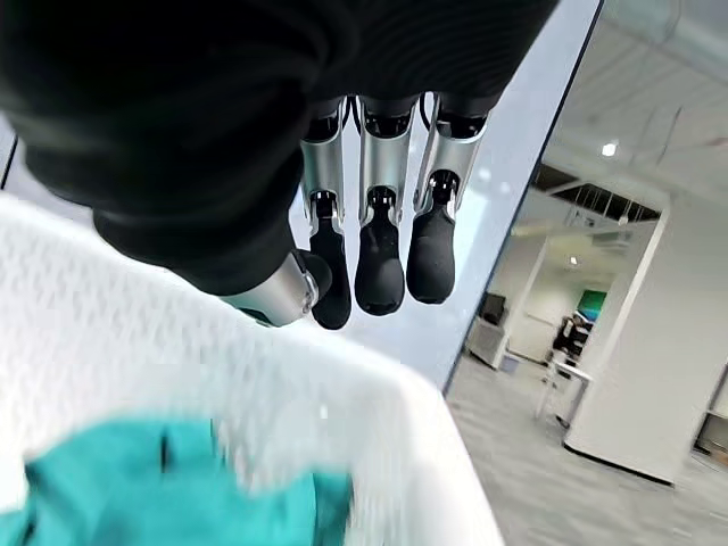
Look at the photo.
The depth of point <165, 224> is 6cm.
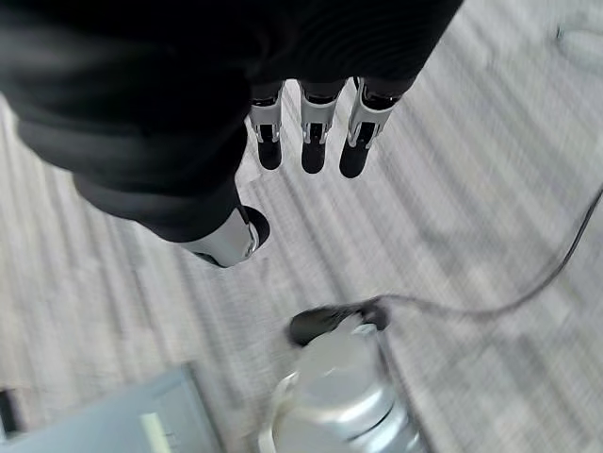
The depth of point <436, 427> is 45cm.
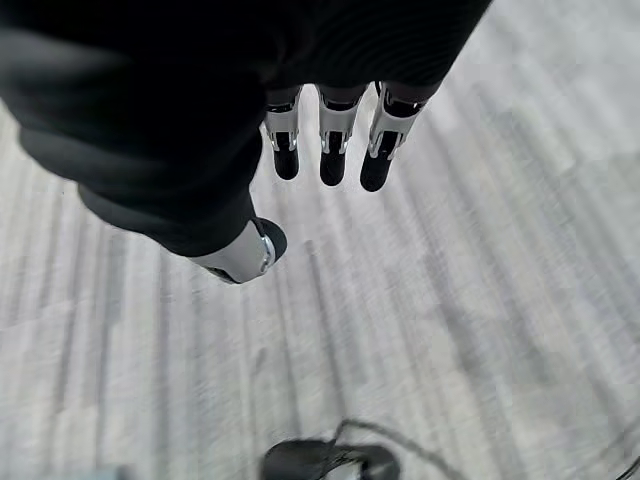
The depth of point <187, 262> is 56cm.
